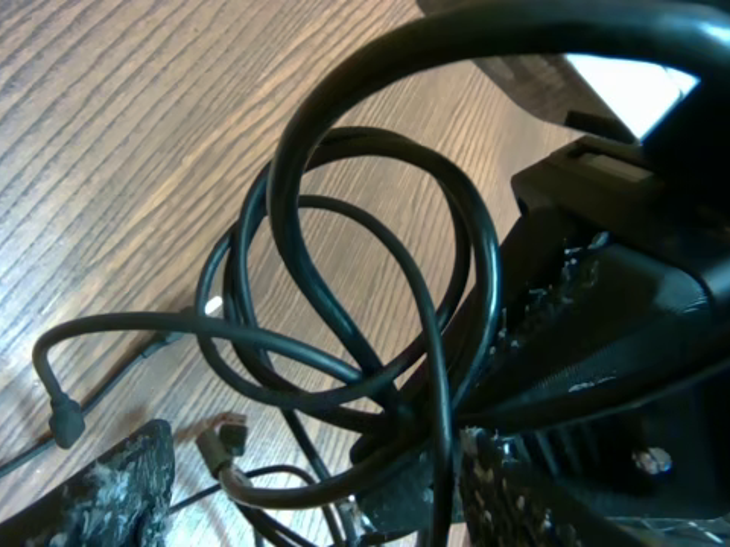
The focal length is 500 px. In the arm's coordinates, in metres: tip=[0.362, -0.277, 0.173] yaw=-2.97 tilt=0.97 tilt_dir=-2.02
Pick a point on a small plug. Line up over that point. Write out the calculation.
Small plug: at (66, 423)
Going straight down, the gripper lands at: (74, 425)
Gap right in the image ≈ -0.004 m
Gap up in the image ≈ 0.001 m
Image right, in the arm's axes = (cos(yaw), sin(yaw)) = (cos(-2.97), sin(-2.97)) = (-0.985, -0.171)
Image up, in the arm's axes = (-sin(yaw), cos(yaw)) = (0.171, -0.985)
Move = gap right × image right + gap up × image up = -0.004 × (-0.985, -0.171) + 0.001 × (0.171, -0.985) = (0.004, 0.000) m
New position = tip + move = (0.362, -0.277) + (0.004, 0.000) = (0.366, -0.277) m
Length of the move = √(0.004² + 0.000²) = 0.004 m
Lined up already (within 0.02 m)? 0.004 < 0.02, so yes
